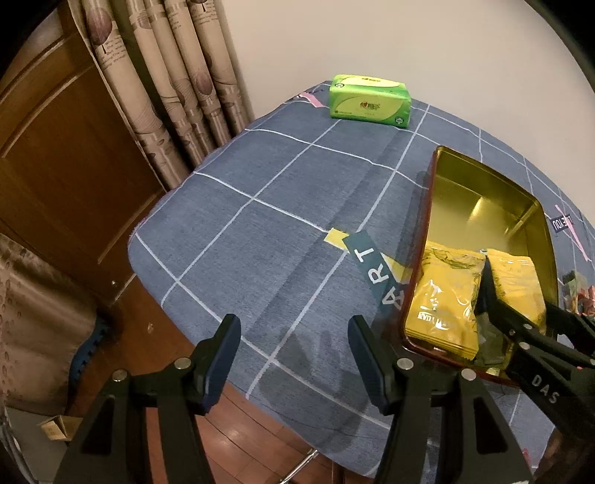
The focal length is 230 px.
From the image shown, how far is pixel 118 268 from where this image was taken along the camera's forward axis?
0.771 m

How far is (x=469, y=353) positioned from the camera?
120 mm

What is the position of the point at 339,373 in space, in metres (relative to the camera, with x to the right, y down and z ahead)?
(0.036, 0.091, 0.159)

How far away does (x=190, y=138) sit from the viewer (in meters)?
0.619

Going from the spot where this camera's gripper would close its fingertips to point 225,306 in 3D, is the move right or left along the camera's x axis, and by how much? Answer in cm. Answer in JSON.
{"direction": "left", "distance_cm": 6.1}

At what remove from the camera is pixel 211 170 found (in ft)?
0.988

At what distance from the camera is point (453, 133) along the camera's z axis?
30.1 cm

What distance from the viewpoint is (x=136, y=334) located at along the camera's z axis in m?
0.730

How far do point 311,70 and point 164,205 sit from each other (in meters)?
0.527

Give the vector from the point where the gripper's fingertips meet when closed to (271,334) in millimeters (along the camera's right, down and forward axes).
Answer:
(-18, 29, 51)

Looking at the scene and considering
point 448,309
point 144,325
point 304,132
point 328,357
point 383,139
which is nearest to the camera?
point 448,309

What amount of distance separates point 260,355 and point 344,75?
44.4 centimetres

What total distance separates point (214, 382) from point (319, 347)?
115 mm

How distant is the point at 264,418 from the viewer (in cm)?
56.8

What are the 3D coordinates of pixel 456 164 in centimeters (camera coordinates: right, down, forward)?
(20.4, -11.6, 21.6)

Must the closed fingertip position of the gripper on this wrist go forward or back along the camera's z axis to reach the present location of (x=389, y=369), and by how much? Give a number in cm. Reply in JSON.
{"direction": "back", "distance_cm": 6.0}

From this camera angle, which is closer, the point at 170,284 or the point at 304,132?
the point at 170,284

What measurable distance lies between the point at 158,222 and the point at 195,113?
0.547 m

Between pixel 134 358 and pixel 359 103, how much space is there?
41.70 inches

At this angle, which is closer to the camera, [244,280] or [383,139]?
[244,280]

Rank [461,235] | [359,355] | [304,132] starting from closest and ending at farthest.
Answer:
1. [359,355]
2. [461,235]
3. [304,132]

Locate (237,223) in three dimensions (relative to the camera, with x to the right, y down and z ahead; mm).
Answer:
(-62, -37, 245)

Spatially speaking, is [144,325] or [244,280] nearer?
[244,280]

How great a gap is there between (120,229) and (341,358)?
0.927 metres

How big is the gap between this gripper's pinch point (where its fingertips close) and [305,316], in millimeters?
57

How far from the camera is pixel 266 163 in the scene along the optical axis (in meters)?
0.292

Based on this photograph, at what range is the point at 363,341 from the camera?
0.089 metres
